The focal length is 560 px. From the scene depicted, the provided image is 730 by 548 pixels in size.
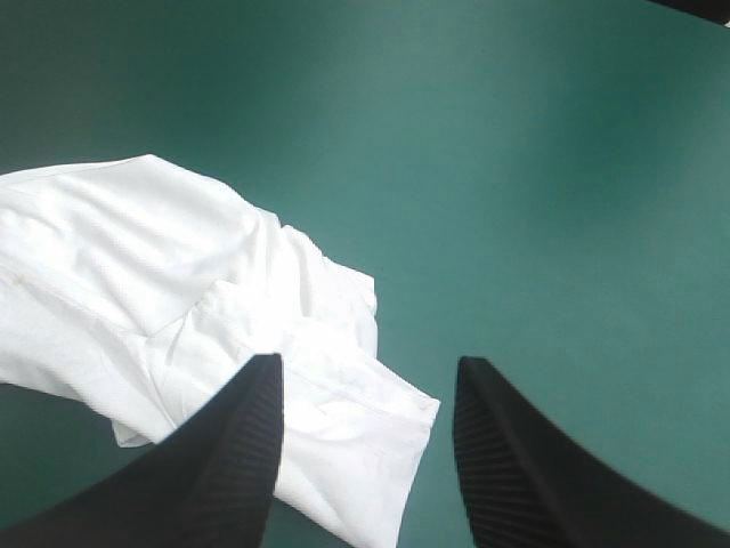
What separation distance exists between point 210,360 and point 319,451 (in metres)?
0.097

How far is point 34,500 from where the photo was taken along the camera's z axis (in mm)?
356

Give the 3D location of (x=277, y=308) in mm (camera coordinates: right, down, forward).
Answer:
(-62, 44, 408)

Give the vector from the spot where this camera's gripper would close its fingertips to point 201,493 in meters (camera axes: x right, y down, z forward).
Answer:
(-0.021, -0.002, -0.052)

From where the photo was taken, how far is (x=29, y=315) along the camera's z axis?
15.11 inches

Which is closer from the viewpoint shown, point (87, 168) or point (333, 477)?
point (333, 477)

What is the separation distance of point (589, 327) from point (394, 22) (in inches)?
13.15

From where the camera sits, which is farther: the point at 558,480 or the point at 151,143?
the point at 151,143

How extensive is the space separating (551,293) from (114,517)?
1.426ft

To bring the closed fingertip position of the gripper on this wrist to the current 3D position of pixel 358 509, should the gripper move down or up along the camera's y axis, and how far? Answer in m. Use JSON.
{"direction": "down", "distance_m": 0.132}

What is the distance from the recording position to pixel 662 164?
20.69 inches

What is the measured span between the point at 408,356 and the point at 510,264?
0.118m

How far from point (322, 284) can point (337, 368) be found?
6.3 centimetres

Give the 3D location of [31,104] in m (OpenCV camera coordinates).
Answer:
(-0.270, -0.116, 0.462)

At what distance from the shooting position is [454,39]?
1.810 ft

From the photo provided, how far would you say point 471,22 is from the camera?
563mm

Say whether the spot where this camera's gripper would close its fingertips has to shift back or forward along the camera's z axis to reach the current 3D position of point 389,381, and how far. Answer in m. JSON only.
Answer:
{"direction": "forward", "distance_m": 0.284}

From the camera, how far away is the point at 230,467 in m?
0.081

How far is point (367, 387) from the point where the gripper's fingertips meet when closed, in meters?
0.281

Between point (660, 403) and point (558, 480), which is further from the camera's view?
point (660, 403)

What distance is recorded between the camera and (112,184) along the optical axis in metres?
0.442

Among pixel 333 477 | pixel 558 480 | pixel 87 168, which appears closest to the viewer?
pixel 558 480

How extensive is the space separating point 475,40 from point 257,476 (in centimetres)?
53.2

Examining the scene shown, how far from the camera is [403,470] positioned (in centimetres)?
38.6

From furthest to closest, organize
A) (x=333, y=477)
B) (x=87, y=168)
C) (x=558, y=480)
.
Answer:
1. (x=87, y=168)
2. (x=333, y=477)
3. (x=558, y=480)

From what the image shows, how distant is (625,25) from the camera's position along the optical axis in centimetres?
58.9

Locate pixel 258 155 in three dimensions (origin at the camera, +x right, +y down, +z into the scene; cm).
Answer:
(-8.8, -7.7, 47.2)
